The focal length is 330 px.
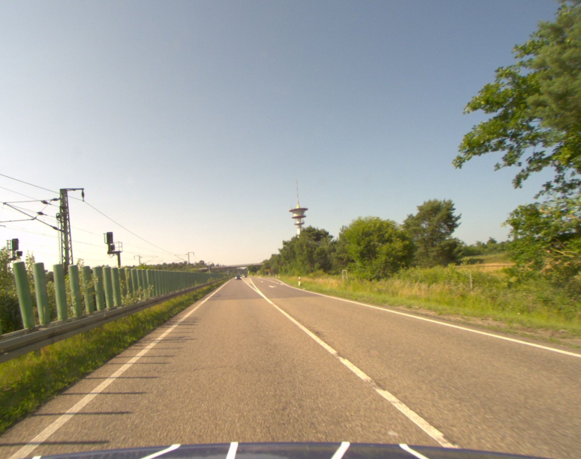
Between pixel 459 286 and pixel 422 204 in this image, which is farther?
pixel 422 204

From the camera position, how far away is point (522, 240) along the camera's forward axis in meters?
13.6

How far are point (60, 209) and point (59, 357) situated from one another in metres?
20.6

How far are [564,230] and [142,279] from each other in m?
13.5

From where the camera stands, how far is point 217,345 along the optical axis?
23.7 feet

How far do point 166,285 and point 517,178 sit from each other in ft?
48.3

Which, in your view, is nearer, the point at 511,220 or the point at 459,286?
the point at 511,220

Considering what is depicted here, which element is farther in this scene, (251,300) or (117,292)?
(251,300)

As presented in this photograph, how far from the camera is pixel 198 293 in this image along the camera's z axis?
25729mm

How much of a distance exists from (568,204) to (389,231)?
13.1 metres

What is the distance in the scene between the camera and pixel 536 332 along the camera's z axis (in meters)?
8.44

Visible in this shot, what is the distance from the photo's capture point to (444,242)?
79385mm

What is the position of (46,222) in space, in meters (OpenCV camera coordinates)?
(-19.25, -0.67, 23.43)

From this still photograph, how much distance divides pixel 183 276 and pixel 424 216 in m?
71.4

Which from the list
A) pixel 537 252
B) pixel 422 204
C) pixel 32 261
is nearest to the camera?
pixel 32 261

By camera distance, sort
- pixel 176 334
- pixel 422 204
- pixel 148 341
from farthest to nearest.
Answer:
pixel 422 204 > pixel 176 334 > pixel 148 341

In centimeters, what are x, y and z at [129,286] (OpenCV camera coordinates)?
(-565, 194, 1057)

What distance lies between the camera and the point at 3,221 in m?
20.9

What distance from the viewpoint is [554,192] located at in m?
11.7

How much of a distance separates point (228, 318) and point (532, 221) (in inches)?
404

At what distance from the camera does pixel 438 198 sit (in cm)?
8730

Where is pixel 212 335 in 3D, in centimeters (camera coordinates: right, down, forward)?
(-213, 288, 842)

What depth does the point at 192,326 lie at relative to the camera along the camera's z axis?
33.0 ft
